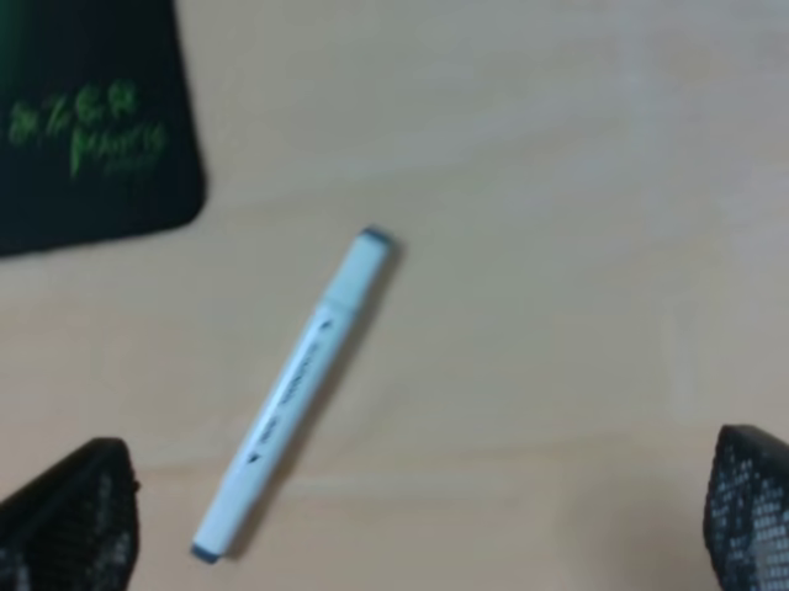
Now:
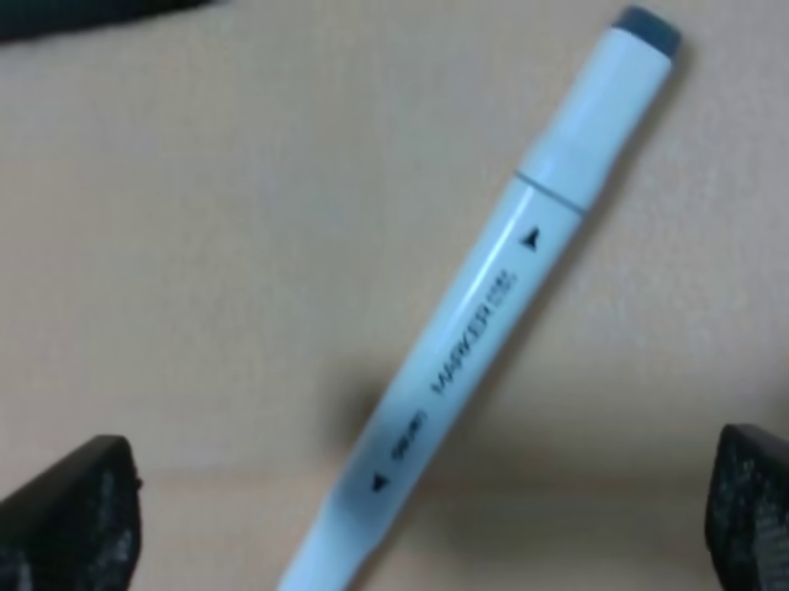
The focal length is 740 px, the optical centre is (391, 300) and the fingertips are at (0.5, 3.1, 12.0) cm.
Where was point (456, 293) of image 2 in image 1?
[292, 357]
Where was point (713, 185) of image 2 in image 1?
[425, 306]
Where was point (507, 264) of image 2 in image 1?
[317, 338]
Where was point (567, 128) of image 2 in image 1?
[342, 276]
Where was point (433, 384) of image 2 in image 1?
[283, 400]
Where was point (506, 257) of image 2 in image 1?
[316, 336]
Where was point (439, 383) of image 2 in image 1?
[287, 399]
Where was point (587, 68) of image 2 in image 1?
[349, 252]
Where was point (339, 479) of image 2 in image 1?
[234, 460]
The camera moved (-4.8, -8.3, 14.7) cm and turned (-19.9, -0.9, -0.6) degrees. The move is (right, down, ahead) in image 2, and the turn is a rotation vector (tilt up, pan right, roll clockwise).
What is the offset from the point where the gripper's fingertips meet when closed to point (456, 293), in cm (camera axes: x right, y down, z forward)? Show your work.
Match in image 1: (292, 357)
Lens distortion: small
Without the rotation = (292, 357) rotated by (19.9, 0.9, 0.6) degrees = (301, 94)
Shift in y = 94 − 293 = -199 px
Pixels from centre = 94 − 300 = -206 px
Depth = (focal length × move down − pixels from centre × move ahead) / shift = (740 × (-8.3) − (-206) × 14.7) / (-199) = (-6142 − (-3028.2)) / (-199) = -3113.8 / (-199) = 15.6 cm
Right of the camera = (x − centre x) × depth / focal length = (456 − 391) × 15.6 / 740 = 1.4 cm
Down from the camera = (y − centre y) × depth / focal length = (293 − 300) × 15.6 / 740 = -0.1 cm
Offset = (right, down, depth) − fingertips = (1.4, -0.1, 15.6) − (0.5, 3.1, 12.0) = (0.9, -3.2, 3.6) cm
Is that point where the fingertips would close? no
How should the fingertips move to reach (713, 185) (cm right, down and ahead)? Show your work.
Match in image 1: (425, 306)
Lens distortion: small
Without the rotation = (425, 306) rotated by (19.9, 0.9, 0.6) degrees = (441, 39)
Shift in x = 441 − 713 = -272 px
Pixels from centre = 441 − 391 = 50 px
Depth = (focal length × move right − pixels from centre × move ahead) / shift = (740 × (-4.8) − 50 × 14.7) / (-272) = (-3552 − 735) / (-272) = -4287 / (-272) = 15.8 cm
Right of the camera = (x − centre x) × depth / focal length = (713 − 391) × 15.8 / 740 = 6.9 cm
Down from the camera = (y − centre y) × depth / focal length = (185 − 300) × 15.8 / 740 = -2.5 cm
Offset = (right, down, depth) − fingertips = (6.9, -2.5, 15.8) − (0.5, 3.1, 12.0) = (6.4, -5.6, 3.8) cm
Is that point where the fingertips would close? no
